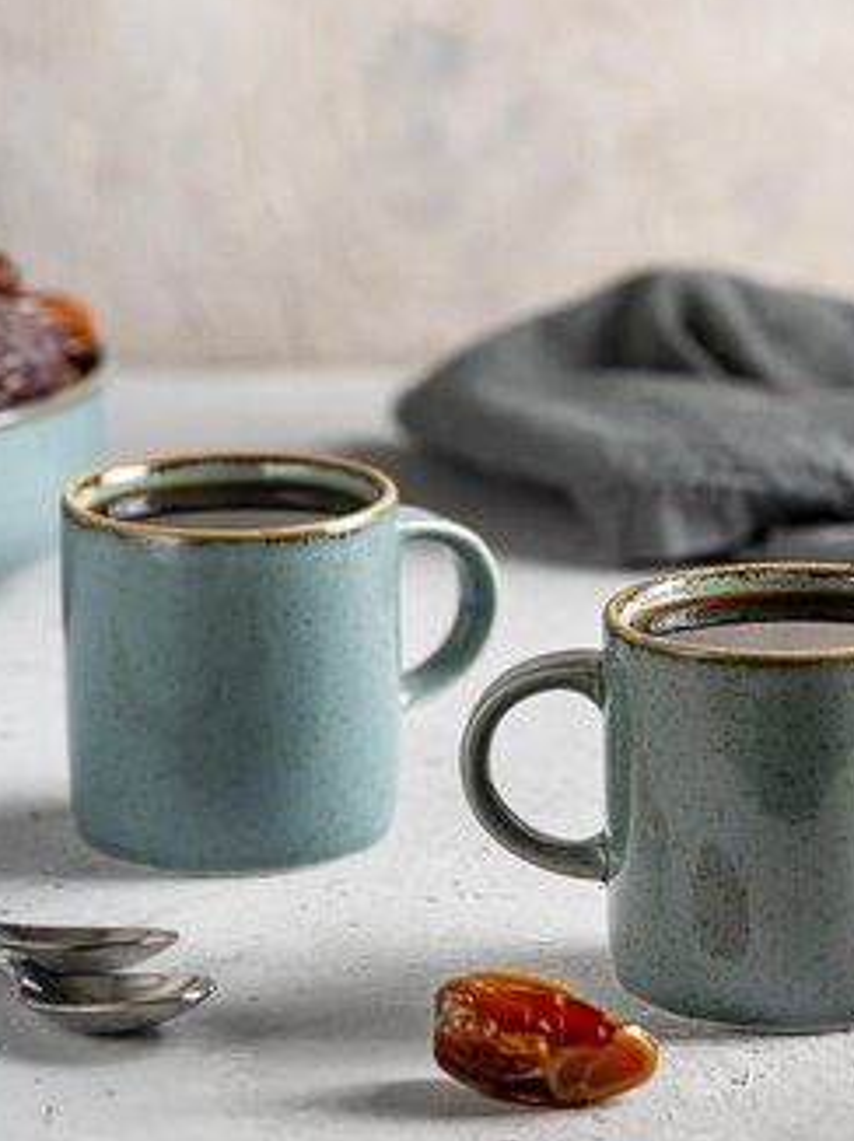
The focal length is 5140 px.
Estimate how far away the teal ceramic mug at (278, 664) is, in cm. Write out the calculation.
Edge pixels: (62, 624), (496, 624)
Physical span: about 8.7 cm
Apparent span = 496 - 62 = 434 px
Distance from the camera = focal length * physical span / apparent span = 5140 * 8.7 / 434 = 103.0 cm
